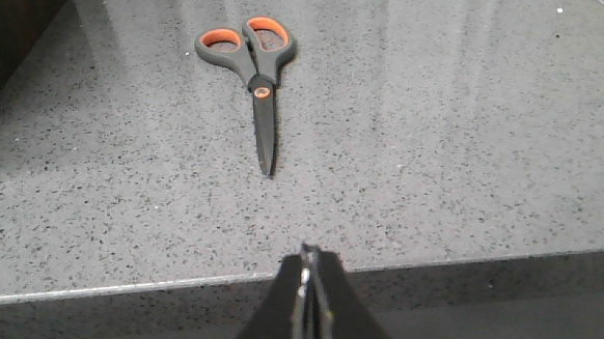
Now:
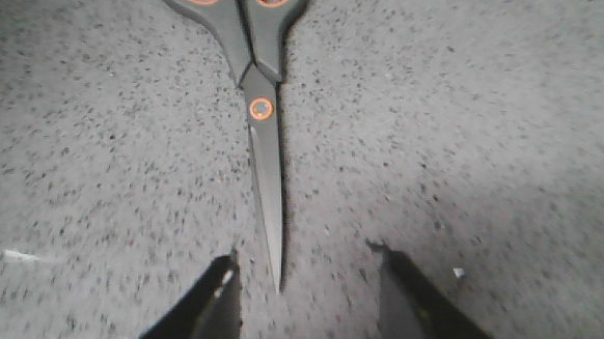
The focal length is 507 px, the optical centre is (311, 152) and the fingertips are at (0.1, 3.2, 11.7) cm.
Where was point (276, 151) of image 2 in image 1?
[271, 112]
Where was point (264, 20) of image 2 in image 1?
[265, 57]
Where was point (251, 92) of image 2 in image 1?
[256, 86]
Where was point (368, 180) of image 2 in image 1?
[335, 127]
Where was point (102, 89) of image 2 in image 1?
[157, 96]
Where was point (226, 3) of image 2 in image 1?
[242, 50]
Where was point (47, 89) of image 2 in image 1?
[120, 97]
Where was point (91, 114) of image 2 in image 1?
[148, 106]
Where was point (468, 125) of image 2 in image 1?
[404, 101]
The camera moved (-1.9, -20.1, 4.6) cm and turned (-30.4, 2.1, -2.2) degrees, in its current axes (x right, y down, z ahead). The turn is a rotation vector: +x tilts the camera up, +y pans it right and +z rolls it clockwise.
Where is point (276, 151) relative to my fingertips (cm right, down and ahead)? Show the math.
Match in image 1: (271, 112)
Lens distortion: small
Corrected for the turn = (271, 112) rotated by (30.4, -2.1, 2.2) degrees = (249, -205)
Disparity in y = -205 - 151 = -356 px
Pixels from centre = -205 - 152 = -357 px
Depth = (focal length · move down - pixels from centre · move ahead) / disparity = (507 · (-20.1) - (-357) · 4.6) / (-356) = (-10190.7 - (-1642.2)) / (-356) = -8548.5 / (-356) = 24.0 cm
Right of the camera = (x - centre x) · depth / focal length = (276 - 311) · 24.0 / 507 = -1.7 cm
Down from the camera = (y - centre y) · depth / focal length = (151 - 152) · 24.0 / 507 = 0.0 cm
From the fingertips = (right, down, depth) - fingertips = (-1.7, 0.0, 24.0) - (0.1, 3.2, 11.7) = (-1.8, -3.2, 12.3) cm
Would closing now pinch that exact spot? no
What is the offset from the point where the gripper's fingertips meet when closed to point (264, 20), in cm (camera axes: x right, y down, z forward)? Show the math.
Match in image 1: (265, 57)
Lens distortion: small
Corrected for the turn = (265, 57) rotated by (30.4, -2.1, 2.2) degrees = (240, -293)
Disparity in y = -293 - 20 = -313 px
Pixels from centre = -293 - 152 = -445 px
Depth = (focal length · move down - pixels from centre · move ahead) / disparity = (507 · (-20.1) - (-445) · 4.6) / (-313) = (-10190.7 - (-2047)) / (-313) = -8143.7 / (-313) = 26.0 cm
Right of the camera = (x - centre x) · depth / focal length = (264 - 311) · 26.0 / 507 = -2.4 cm
Down from the camera = (y - centre y) · depth / focal length = (20 - 152) · 26.0 / 507 = -6.8 cm
From the fingertips = (right, down, depth) - fingertips = (-2.4, -6.8, 26.0) - (0.1, 3.2, 11.7) = (-2.5, -10.0, 14.3) cm
Would closing now pinch that exact spot? no
